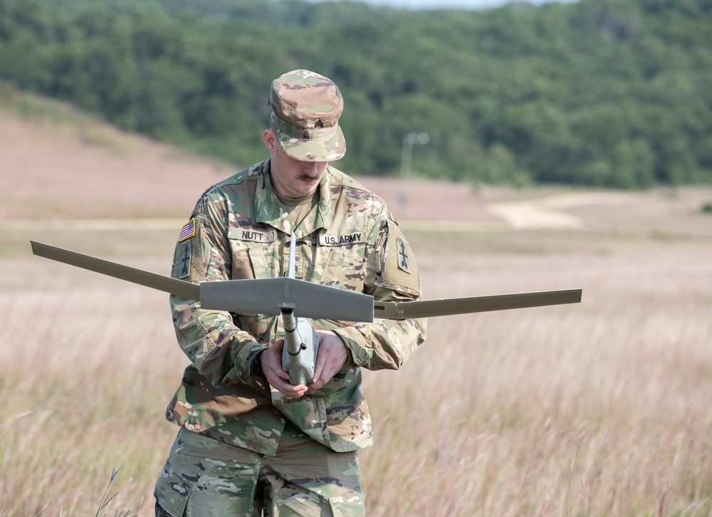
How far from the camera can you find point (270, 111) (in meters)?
5.72

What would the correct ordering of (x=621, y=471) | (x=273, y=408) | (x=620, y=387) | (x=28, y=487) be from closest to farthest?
(x=273, y=408) < (x=28, y=487) < (x=621, y=471) < (x=620, y=387)

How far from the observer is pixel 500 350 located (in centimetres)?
1573

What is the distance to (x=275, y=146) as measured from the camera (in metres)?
5.62

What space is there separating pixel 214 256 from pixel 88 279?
1167 inches

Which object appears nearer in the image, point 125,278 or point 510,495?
point 125,278

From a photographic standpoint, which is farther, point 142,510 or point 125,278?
point 142,510

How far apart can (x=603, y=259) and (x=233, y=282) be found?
4628cm

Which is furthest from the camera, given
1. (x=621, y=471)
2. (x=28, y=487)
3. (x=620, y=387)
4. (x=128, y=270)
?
(x=620, y=387)

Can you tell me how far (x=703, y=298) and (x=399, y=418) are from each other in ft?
51.8

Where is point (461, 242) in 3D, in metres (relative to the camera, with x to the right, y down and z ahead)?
(4.07, -0.62, 69.87)

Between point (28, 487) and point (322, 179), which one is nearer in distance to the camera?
point (322, 179)

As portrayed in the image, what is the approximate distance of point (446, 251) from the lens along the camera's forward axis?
61.8 m

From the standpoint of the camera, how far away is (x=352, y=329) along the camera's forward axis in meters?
5.48

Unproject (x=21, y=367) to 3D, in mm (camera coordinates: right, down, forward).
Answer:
(-2234, 729, 12094)

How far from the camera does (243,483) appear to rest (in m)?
5.63

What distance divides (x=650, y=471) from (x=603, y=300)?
642 inches

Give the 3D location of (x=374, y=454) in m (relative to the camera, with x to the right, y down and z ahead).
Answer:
(0.09, 1.00, 9.27)

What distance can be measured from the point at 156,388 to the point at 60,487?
15.3 ft

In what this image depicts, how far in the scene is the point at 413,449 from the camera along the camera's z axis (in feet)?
31.9

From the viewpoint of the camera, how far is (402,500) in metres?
7.42

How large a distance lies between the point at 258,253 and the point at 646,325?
1454 cm

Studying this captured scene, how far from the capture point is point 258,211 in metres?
5.71
